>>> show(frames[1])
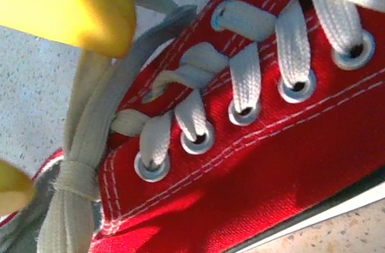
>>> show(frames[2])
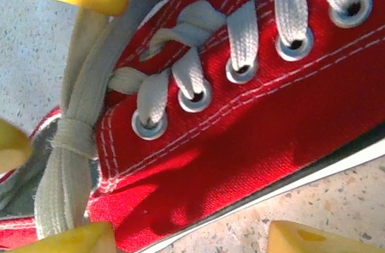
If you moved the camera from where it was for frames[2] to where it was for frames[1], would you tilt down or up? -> up
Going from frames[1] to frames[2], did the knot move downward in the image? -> no
